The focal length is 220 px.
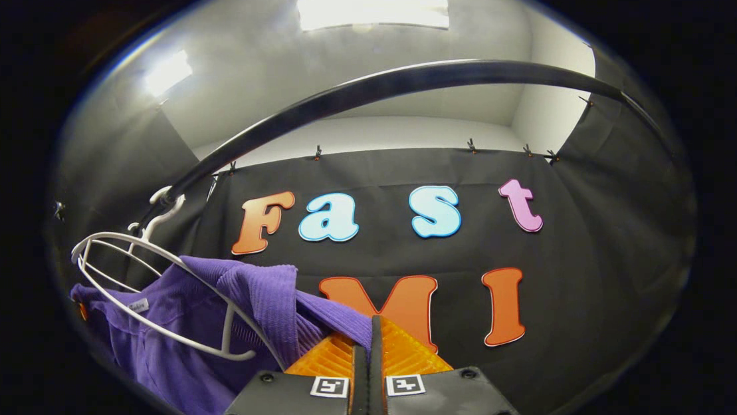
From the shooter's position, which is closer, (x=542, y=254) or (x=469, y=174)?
(x=542, y=254)

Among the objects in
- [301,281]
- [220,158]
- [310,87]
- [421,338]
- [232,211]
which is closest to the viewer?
[220,158]

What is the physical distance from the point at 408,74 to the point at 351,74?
6.014 ft

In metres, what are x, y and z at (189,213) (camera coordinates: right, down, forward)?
(-1.018, 0.008, 0.892)

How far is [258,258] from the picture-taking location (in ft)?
2.473

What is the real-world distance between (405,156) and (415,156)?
4.9 centimetres

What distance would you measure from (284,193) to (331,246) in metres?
0.421

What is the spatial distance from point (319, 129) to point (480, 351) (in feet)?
6.941

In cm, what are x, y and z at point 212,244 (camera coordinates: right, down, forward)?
(-77.7, 19.1, 84.2)

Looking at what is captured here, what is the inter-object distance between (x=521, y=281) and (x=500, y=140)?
1.651 meters

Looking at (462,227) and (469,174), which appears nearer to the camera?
(462,227)

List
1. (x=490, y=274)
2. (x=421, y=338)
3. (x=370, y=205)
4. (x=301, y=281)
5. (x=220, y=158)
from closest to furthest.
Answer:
(x=220, y=158), (x=421, y=338), (x=490, y=274), (x=301, y=281), (x=370, y=205)

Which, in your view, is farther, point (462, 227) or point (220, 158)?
point (462, 227)

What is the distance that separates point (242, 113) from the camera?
5.565 ft

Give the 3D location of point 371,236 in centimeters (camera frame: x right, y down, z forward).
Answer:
(1.2, 11.6, 74.7)

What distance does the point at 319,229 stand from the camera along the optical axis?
800mm

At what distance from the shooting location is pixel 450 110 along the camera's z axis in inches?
71.66

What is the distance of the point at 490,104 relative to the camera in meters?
1.684

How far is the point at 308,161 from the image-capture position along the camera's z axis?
1.088 metres

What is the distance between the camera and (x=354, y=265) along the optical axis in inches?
26.85

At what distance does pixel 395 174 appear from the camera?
0.930 metres

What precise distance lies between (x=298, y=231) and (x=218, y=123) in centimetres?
203.1

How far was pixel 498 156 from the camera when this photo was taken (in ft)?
3.082
